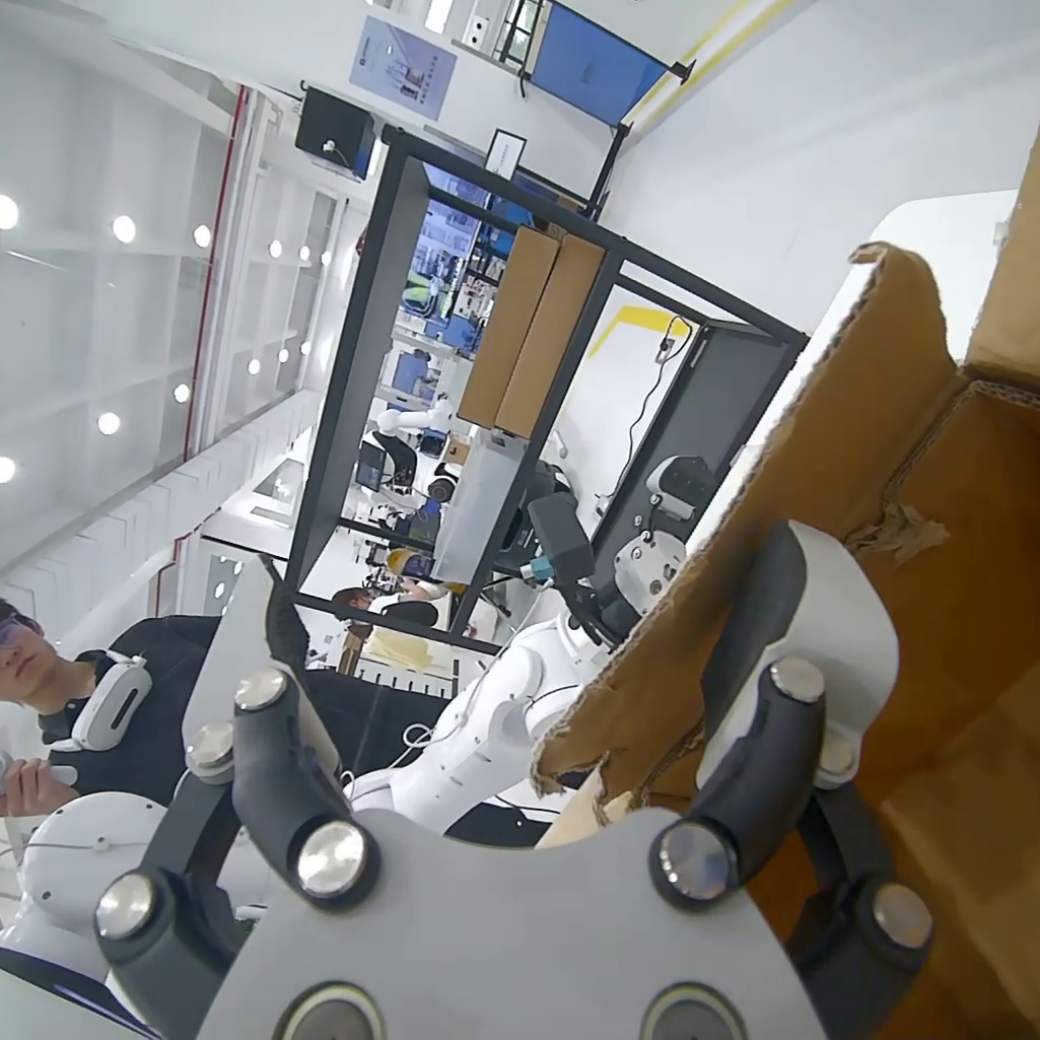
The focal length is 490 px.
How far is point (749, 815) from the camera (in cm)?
6.3
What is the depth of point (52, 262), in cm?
312.2
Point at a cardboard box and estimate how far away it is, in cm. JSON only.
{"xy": [579, 260], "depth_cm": 71.8}
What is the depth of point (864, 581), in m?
0.09
